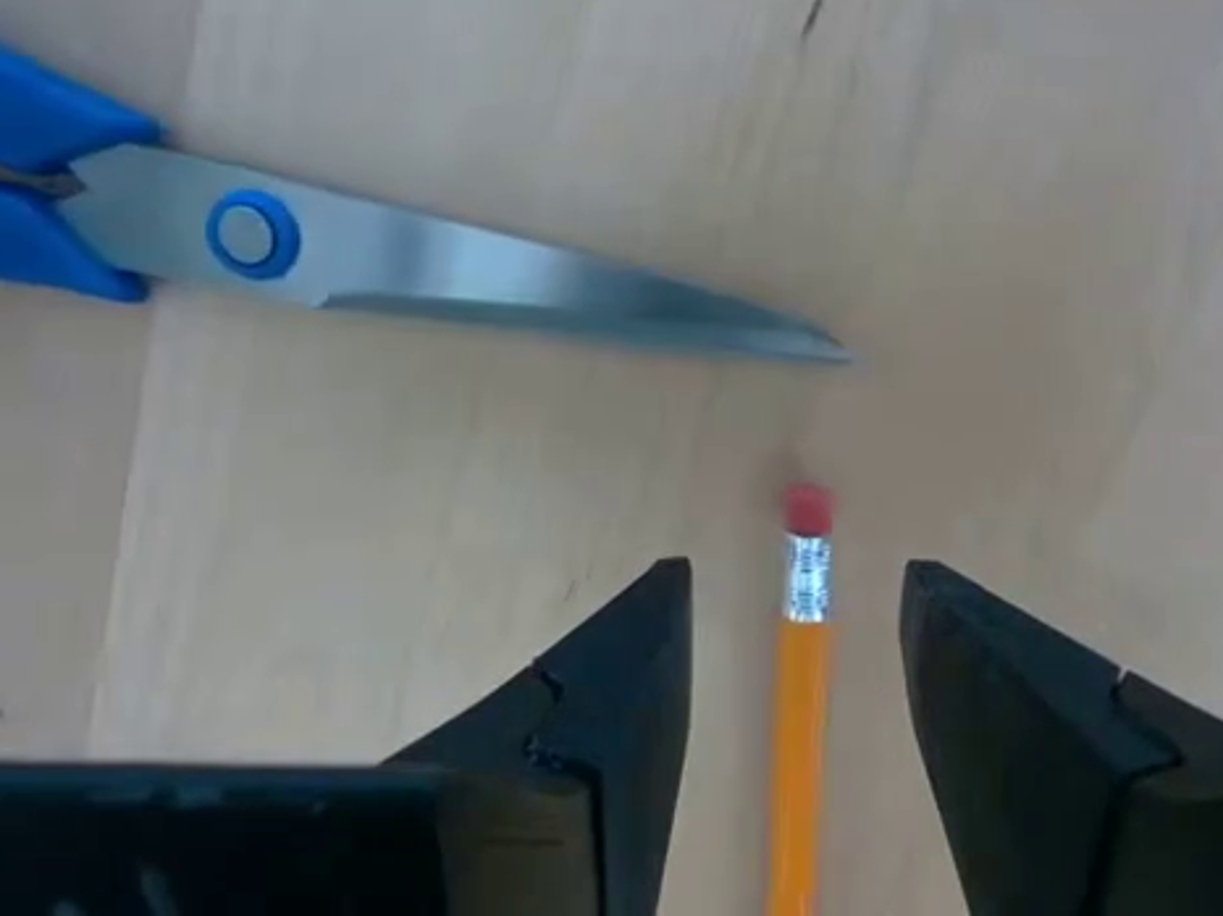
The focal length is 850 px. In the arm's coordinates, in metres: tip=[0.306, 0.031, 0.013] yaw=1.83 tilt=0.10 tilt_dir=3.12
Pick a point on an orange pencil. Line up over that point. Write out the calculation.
Orange pencil: at (796, 720)
Spot straight below the gripper: (781, 552)
Error right in the picture ~ 0.003 m
Error up in the picture ~ -0.028 m
Picture right, in the arm's axes = (cos(yaw), sin(yaw)) = (cos(1.83), sin(1.83)) = (-0.256, 0.967)
Picture up, in the arm's axes = (-sin(yaw), cos(yaw)) = (-0.967, -0.256)
Move = error right * picture right + error up * picture up = 0.003 * (-0.256, 0.967) + (-0.028) * (-0.967, -0.256) = (0.026, 0.010) m
Target = tip + move = (0.306, 0.031) + (0.026, 0.010) = (0.332, 0.041) m
Length of the move = sqrt(0.026**2 + 0.010**2) = 0.028 m
Lined up to begin with (within 0.02 m)? 0.028 >= 0.02, so no
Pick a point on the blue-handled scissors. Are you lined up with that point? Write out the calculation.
Blue-handled scissors: at (394, 234)
Spot straight below the gripper: (781, 552)
Error right in the picture ~ -0.051 m
Error up in the picture ~ 0.047 m
Picture right, in the arm's axes = (cos(yaw), sin(yaw)) = (cos(1.83), sin(1.83)) = (-0.256, 0.967)
Picture up, in the arm's axes = (-sin(yaw), cos(yaw)) = (-0.967, -0.256)
Move = error right * picture right + error up * picture up = -0.051 * (-0.256, 0.967) + 0.047 * (-0.967, -0.256) = (-0.032, -0.061) m
Target = tip + move = (0.306, 0.031) + (-0.032, -0.061) = (0.274, -0.030) m
Length of the move = sqrt((-0.032)**2 + (-0.061)**2) = 0.069 m
Lined up (within 0.02 m)? 0.069 >= 0.02, so no
